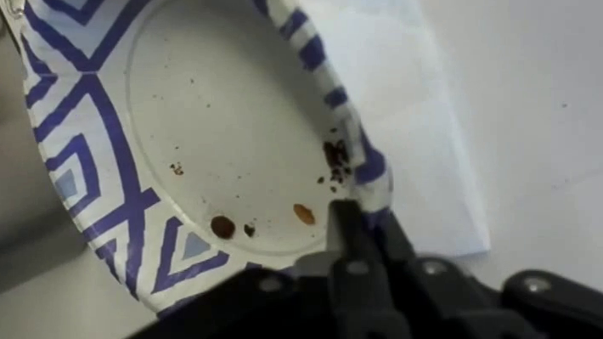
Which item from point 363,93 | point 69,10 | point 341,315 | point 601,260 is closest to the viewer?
point 341,315

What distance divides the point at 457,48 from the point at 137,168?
13.4 cm

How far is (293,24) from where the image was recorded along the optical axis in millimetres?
164

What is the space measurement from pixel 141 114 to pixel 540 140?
0.496 ft

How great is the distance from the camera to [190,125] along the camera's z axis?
23.9 cm

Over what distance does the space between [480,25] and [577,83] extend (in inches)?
1.54

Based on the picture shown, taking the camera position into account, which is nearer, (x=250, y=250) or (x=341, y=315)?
(x=341, y=315)

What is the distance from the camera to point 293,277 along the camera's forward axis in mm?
131

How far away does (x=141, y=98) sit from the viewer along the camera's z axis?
24.1 cm

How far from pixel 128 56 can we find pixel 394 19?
10.3 centimetres

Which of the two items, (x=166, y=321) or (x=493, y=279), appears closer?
(x=166, y=321)

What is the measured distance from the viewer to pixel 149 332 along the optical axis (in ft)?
0.341

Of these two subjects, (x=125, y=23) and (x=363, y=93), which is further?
(x=363, y=93)

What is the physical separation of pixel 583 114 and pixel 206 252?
5.78 inches

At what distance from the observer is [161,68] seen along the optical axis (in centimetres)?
23.0

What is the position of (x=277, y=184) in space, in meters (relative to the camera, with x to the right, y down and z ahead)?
(-0.009, 0.006, 0.231)

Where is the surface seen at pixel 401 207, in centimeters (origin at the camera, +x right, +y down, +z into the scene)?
(4.1, 1.6, 26.4)

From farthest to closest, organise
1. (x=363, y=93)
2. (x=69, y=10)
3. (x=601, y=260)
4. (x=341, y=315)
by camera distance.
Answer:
(x=363, y=93) → (x=601, y=260) → (x=69, y=10) → (x=341, y=315)

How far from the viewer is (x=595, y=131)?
0.228 metres

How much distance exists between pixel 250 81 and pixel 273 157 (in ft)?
0.096

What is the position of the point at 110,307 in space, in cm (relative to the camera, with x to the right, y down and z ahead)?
(-11.6, 8.4, 36.9)

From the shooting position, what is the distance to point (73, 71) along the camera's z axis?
0.755ft

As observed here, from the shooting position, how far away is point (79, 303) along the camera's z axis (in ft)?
1.260
